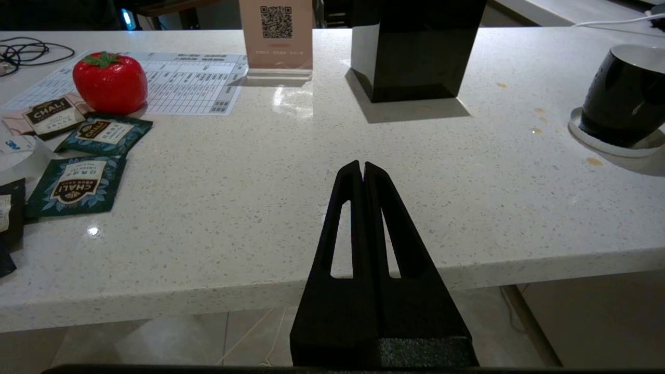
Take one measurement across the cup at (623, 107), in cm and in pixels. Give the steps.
Actual size ~ 12.0 cm
Endpoints: (618, 145), (634, 45)
Size in pixels = sqrt((634 - 618)**2 + (145 - 45)**2) = 101 px
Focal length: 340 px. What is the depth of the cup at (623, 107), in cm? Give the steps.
Distance = focal length * actual size / size in pixels = 340 * 12.0 / 101 = 40.4 cm
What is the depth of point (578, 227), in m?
0.32
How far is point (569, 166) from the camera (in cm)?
39.0
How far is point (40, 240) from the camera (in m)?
0.30
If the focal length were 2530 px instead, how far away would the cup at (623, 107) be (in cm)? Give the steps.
Distance = focal length * actual size / size in pixels = 2530 * 12.0 / 101 = 300.6 cm
